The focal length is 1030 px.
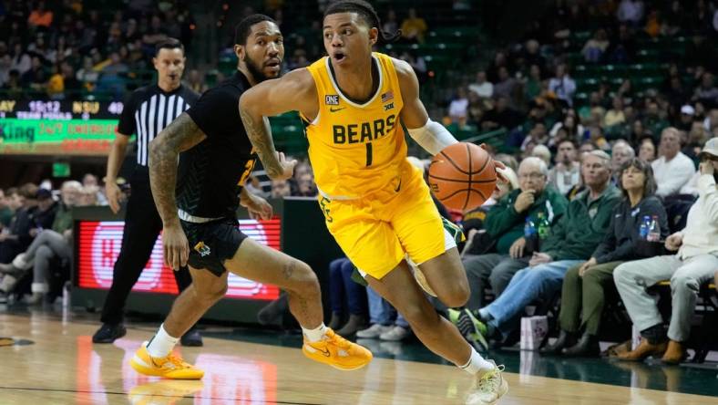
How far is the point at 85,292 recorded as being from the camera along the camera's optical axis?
10625mm

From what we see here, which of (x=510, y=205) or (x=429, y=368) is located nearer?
(x=429, y=368)

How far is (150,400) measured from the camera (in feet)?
15.9

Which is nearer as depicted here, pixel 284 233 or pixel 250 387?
pixel 250 387

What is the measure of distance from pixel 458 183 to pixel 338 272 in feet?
13.3

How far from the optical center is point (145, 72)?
62.6ft

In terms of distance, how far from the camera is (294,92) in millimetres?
4508

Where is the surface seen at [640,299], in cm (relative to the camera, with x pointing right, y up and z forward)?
(194, -67, 708)

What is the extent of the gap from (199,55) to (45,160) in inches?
180

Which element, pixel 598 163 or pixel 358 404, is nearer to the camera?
pixel 358 404

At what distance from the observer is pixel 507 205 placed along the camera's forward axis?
27.3 feet

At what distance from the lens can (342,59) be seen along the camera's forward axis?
4441mm

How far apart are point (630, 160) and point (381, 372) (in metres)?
2.60

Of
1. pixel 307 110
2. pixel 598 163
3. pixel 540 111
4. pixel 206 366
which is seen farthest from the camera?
pixel 540 111

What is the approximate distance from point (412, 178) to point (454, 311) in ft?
9.11

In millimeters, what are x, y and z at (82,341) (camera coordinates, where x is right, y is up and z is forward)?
(-2036, -1023, 7574)

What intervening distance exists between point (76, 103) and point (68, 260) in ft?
17.9

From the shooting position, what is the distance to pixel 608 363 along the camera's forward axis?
6.92 m

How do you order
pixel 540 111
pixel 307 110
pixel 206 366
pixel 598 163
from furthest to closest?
pixel 540 111 → pixel 598 163 → pixel 206 366 → pixel 307 110

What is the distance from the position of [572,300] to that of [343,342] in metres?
2.72

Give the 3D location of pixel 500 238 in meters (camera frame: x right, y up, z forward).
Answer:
(1.14, -0.29, 8.30)

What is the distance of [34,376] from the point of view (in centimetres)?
563

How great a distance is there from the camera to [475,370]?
475cm
